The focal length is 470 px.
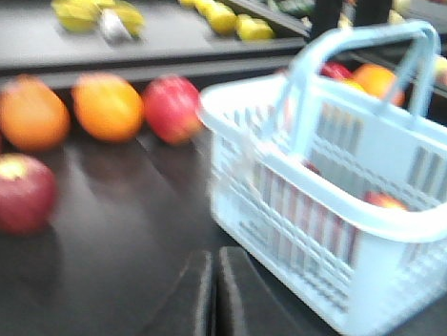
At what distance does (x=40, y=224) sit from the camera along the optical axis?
0.514 meters

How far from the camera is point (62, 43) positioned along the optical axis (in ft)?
3.627

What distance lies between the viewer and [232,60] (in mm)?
979

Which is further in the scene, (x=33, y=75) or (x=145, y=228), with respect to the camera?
(x=33, y=75)

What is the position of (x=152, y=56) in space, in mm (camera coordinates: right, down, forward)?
(-135, -213, 886)

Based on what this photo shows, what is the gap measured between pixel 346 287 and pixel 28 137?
47.3cm

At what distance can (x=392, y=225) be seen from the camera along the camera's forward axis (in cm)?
34.1

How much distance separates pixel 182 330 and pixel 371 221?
0.290 m

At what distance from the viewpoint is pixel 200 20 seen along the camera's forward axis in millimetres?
1424

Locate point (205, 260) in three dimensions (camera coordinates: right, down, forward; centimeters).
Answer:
(-0.4, 2.1, 10.7)

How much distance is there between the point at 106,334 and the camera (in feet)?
1.361

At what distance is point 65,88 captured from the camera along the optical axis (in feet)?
2.378

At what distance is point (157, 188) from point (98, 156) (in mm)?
123

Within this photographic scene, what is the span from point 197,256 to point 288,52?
98.8 centimetres

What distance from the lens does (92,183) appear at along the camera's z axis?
2.044 feet

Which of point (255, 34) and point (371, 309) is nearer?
point (371, 309)

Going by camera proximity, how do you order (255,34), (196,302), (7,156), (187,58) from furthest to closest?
(255,34)
(187,58)
(7,156)
(196,302)
